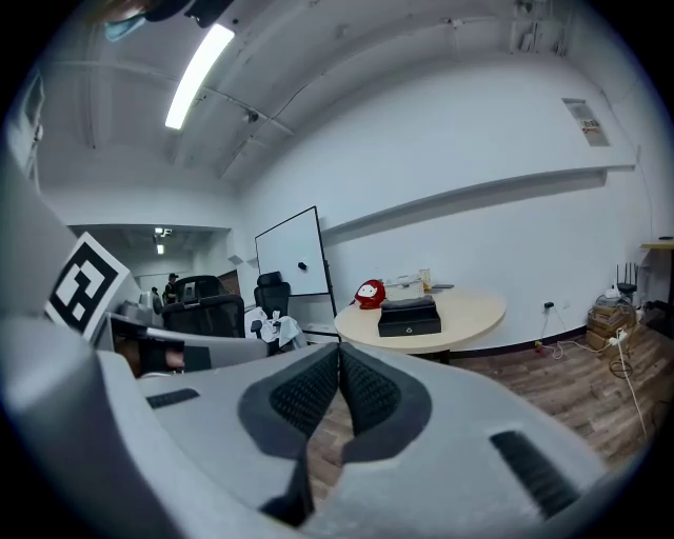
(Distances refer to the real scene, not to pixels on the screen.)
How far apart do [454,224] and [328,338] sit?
5.955ft

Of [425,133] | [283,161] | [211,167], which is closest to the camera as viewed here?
[425,133]

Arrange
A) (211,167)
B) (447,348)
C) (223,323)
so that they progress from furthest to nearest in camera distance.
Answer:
(211,167) → (223,323) → (447,348)

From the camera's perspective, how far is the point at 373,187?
133.6 cm

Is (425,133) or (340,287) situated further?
(340,287)

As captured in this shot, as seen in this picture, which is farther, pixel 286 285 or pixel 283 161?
pixel 283 161

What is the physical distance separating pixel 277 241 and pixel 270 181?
1059 millimetres

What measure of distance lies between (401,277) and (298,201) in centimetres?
146.5

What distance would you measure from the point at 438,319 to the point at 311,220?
1.403 meters

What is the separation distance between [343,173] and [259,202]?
5.147 feet

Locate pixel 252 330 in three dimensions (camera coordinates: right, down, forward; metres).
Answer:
(-0.648, 0.494, 1.060)

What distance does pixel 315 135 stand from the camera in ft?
5.418

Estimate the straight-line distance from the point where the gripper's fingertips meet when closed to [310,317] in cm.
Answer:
205.9

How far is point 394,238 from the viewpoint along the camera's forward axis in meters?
1.407

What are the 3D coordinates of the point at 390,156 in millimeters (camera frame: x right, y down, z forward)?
(463, -968, 1220)

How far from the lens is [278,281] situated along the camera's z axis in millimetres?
1833

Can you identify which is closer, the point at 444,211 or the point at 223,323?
the point at 223,323

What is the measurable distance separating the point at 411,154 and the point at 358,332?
56.07 inches

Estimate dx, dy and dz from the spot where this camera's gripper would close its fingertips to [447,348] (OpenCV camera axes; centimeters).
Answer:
(35.4, 21.7, 30.6)

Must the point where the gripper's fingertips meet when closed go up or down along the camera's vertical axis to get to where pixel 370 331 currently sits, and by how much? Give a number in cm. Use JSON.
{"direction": "down", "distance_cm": 23.9}

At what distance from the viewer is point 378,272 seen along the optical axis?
1510 millimetres

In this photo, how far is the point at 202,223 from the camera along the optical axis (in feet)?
7.059

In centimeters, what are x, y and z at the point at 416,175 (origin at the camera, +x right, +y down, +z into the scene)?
(64.2, -73.5, 112.6)

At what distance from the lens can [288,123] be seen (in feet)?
5.643

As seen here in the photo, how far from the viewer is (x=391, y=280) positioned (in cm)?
120.7

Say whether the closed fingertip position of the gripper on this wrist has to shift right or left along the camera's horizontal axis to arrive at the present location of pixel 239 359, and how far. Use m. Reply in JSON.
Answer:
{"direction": "left", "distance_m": 0.071}

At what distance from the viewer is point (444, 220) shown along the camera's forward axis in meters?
1.159
